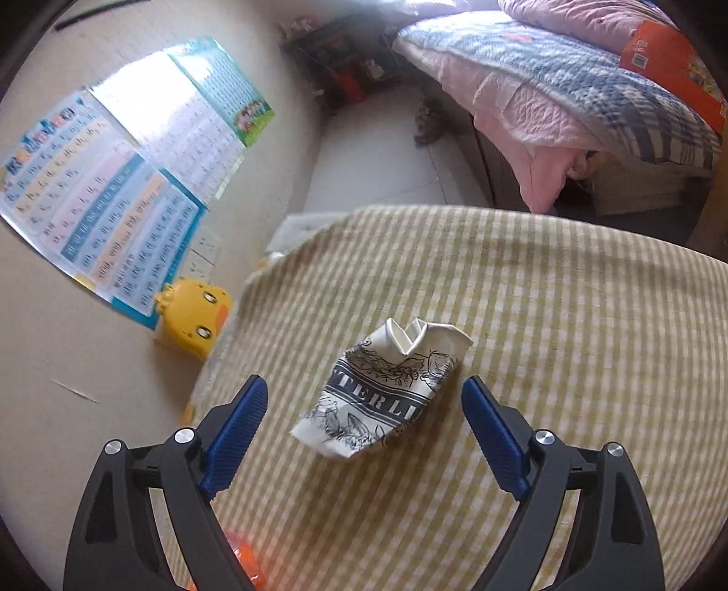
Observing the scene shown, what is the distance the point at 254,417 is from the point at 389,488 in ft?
0.284

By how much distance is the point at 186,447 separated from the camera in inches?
2.40

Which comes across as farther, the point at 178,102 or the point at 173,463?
the point at 178,102

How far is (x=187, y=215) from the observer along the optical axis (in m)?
0.616

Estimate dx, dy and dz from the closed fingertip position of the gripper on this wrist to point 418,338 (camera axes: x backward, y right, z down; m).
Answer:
(-0.002, 0.025, -0.021)

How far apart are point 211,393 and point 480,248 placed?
0.255m

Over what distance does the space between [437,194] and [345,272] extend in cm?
78.4

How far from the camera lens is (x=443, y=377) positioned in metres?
0.125

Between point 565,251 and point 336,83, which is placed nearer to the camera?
point 565,251

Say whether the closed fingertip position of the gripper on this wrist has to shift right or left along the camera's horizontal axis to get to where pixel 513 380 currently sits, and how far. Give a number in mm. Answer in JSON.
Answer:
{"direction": "right", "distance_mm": 79}

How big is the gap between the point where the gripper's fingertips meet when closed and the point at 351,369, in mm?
13

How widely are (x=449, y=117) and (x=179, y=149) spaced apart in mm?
1025

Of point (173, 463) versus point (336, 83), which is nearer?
point (173, 463)

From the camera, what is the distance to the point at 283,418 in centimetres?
18.0

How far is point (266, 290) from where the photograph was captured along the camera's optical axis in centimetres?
24.4

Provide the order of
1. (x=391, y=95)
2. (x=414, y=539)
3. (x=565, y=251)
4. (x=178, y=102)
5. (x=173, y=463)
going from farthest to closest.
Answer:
1. (x=391, y=95)
2. (x=178, y=102)
3. (x=565, y=251)
4. (x=414, y=539)
5. (x=173, y=463)

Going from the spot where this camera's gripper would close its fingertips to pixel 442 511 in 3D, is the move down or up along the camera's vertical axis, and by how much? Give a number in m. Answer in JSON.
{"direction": "down", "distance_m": 0.069}

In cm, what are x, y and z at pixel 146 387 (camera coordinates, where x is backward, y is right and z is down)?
(-43.7, -45.4, 16.8)

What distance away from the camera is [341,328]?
0.637 ft

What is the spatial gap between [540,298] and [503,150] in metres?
0.262

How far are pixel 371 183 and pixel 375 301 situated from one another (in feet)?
3.319

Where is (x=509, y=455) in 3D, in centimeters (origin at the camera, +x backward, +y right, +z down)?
(-6.8, 4.4, 4.5)

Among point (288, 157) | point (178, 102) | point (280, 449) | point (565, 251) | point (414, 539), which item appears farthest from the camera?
point (288, 157)

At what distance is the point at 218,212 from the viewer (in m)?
0.729

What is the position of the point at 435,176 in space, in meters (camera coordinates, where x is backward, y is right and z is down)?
(-0.918, 0.260, -0.476)

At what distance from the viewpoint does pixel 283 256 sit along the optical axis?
26.3cm

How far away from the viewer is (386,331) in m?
0.136
